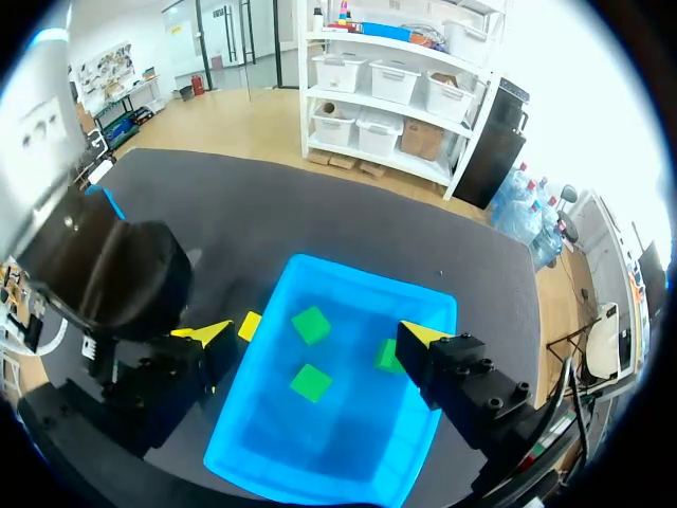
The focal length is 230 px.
Query: If you stretched a string from the surface at (413, 140) straight to the surface at (409, 166), how long would it be in metres?
Result: 0.20
Query: Can you tell how far the surface at (409, 166) is from the camera in metres?
Result: 1.33
Query: Length of the straight line joining the surface at (276, 329) and the surface at (456, 340) in metres?
Result: 0.17
Query: The surface at (467, 209) closer than 0.59 metres to the lens?
Result: no
Query: how much further back is the surface at (413, 140) compared to the surface at (456, 340)
In metres, please.
Result: 1.23
Query: Checking: how far is the surface at (487, 211) from my camera right now in metres?
Result: 1.33
Query: Tell me how far into the scene the surface at (215, 369) sits, measured from the camera. In metres, please.
Result: 0.08
Query: Along the viewing direction, how far away is the surface at (276, 329) in metres?
Result: 0.20
